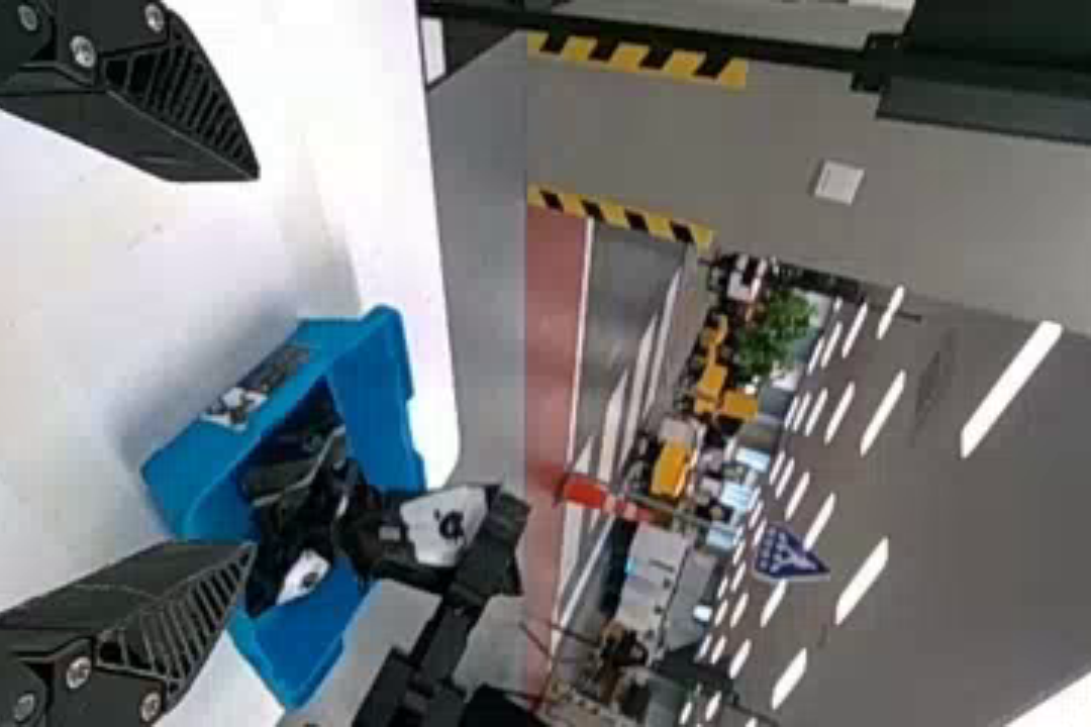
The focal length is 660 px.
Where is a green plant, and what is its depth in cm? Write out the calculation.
Location: (765, 340)
Edges: (754, 324), (792, 355)
Size in the image = √((792 − 754)² + (355 − 324)²) = 49 px
Actual size ≈ 78.9 cm
Distance = focal length × actual size / size in the image = 660 × 78.9 / 49 = 1062.7 cm
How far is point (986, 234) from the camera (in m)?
2.061
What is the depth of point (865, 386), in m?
7.327
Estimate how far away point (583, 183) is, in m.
2.638
